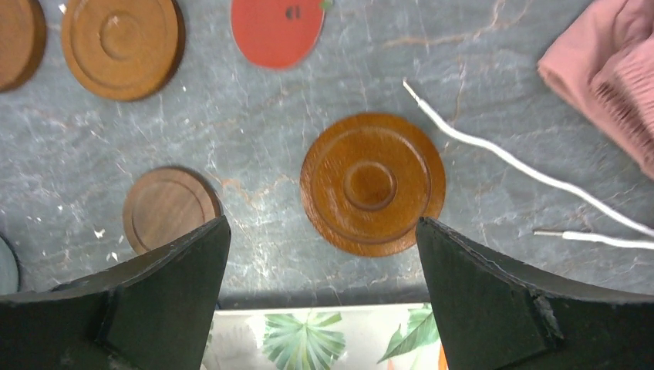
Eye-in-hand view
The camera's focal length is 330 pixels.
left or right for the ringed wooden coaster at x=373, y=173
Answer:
Right
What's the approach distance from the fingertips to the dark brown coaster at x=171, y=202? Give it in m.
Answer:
0.087 metres
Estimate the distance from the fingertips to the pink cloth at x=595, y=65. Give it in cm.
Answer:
21.8 centimetres
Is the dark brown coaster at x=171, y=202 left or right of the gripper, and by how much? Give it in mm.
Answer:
130 millimetres to the left
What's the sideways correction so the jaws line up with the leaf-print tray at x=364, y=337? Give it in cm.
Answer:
3.3 centimetres to the right
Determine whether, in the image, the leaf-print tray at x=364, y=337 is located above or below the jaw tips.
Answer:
Below
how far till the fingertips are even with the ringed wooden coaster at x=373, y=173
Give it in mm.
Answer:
87 millimetres
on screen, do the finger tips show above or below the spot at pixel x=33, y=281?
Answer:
Above
